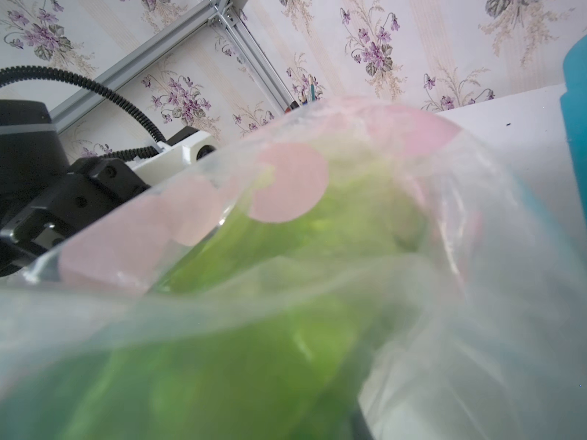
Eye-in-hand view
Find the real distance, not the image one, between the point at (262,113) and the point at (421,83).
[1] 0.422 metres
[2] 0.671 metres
[1]
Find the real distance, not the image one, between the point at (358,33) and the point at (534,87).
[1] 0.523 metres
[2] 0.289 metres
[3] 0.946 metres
[2]
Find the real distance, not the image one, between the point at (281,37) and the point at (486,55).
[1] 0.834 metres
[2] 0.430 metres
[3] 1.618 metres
[2]
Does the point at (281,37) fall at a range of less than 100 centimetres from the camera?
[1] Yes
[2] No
[1]
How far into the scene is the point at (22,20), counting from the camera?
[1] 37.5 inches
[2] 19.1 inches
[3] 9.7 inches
[2]
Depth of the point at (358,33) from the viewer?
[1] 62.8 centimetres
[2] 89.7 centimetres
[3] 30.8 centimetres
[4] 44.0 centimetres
[4]
